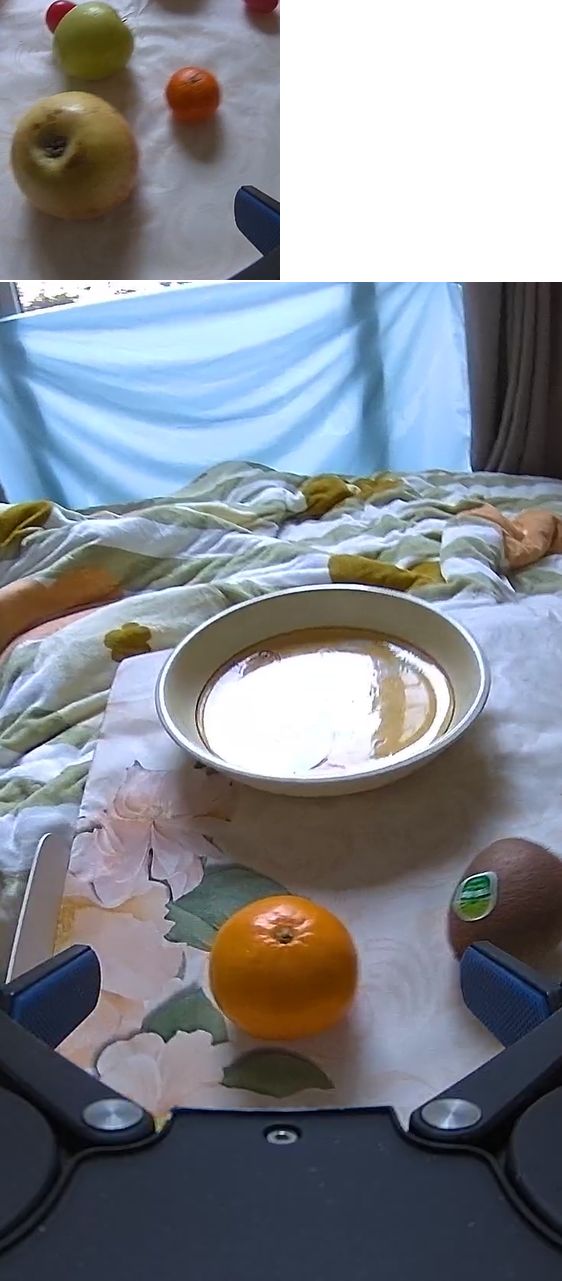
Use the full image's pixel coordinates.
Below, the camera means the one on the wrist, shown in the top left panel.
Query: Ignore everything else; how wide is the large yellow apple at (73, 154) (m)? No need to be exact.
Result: 0.07 meters
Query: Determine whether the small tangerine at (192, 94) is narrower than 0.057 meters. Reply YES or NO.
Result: YES
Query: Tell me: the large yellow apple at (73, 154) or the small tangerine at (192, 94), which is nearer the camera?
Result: The large yellow apple
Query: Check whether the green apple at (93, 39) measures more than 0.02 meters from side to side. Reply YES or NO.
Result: YES
